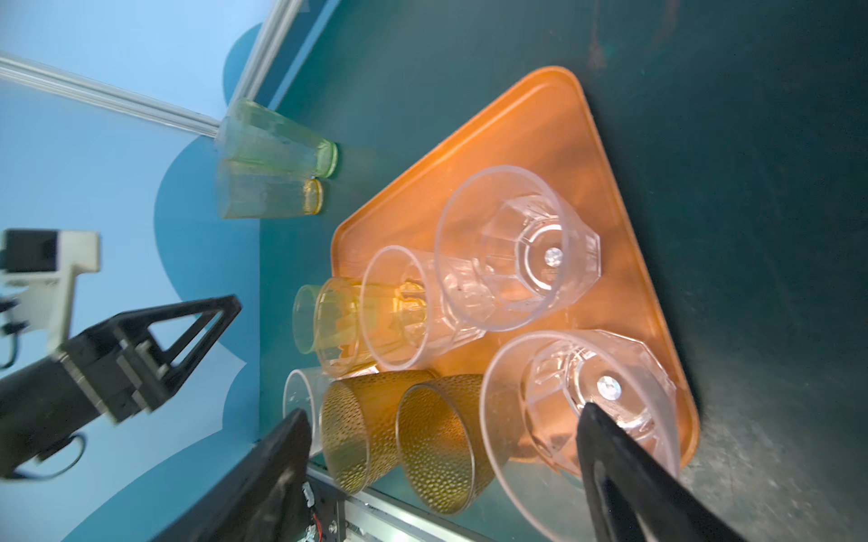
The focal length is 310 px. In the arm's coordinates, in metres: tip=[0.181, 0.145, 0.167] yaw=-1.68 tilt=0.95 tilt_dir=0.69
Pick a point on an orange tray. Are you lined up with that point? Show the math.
Orange tray: pixel (535, 130)
Going straight down, the gripper lands at: (597, 352)
Offset right in the picture ≈ -0.038 m
Offset up in the picture ≈ 0.163 m
Picture right, in the arm's axes = (cos(yaw), sin(yaw)) = (cos(-1.68), sin(-1.68)) = (-0.109, -0.994)
Picture up, in the arm's axes = (-sin(yaw), cos(yaw)) = (0.994, -0.109)
Move = offset right · picture right + offset up · picture up = -0.038 · (-0.109, -0.994) + 0.163 · (0.994, -0.109) = (0.166, 0.020) m
New position = tip + move = (0.181, 0.145) + (0.166, 0.020) = (0.347, 0.165) m
Length of the move = √(0.166² + 0.020²) = 0.167 m
Lined up (within 0.02 m)? 0.167 ≥ 0.02, so no
